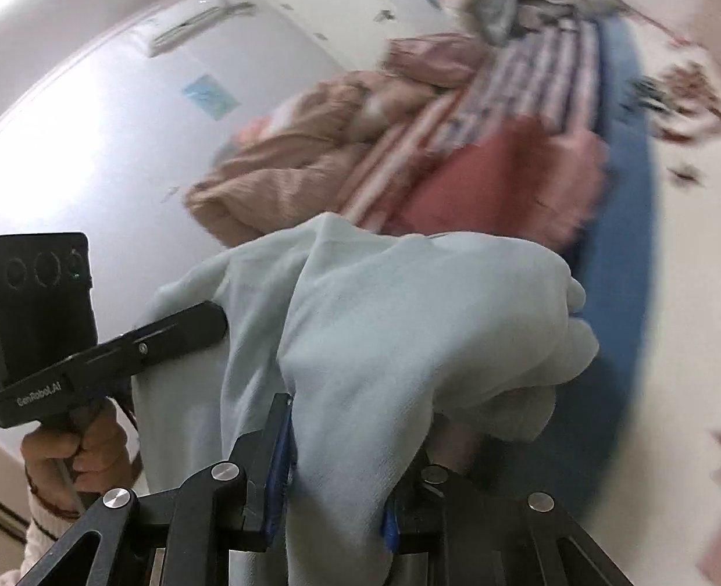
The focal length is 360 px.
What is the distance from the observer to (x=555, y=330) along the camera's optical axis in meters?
0.097

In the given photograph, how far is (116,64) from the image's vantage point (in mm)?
1877

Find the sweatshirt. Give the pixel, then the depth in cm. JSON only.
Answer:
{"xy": [407, 327], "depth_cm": 9.5}

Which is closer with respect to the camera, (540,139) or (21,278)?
(21,278)

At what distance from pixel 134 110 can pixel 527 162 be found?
2.775 meters

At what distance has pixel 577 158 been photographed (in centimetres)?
28.3

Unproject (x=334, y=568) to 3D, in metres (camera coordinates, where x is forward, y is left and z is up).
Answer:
(0.083, 0.006, -0.081)

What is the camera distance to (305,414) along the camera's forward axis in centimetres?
9.4

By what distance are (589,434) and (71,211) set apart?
2696 millimetres

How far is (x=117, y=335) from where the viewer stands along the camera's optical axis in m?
1.963

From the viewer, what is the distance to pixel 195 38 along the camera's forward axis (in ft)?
7.392

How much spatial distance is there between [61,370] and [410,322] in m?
0.149

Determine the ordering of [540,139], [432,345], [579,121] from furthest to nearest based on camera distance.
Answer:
[579,121] > [540,139] > [432,345]

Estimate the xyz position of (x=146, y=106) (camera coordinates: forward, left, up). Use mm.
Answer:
(2056, 1542, 1436)

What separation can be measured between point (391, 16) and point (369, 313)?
10.952 feet

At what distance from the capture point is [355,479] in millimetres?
79

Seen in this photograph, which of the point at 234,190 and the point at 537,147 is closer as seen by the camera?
the point at 537,147

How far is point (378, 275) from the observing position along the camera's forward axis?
11.3cm
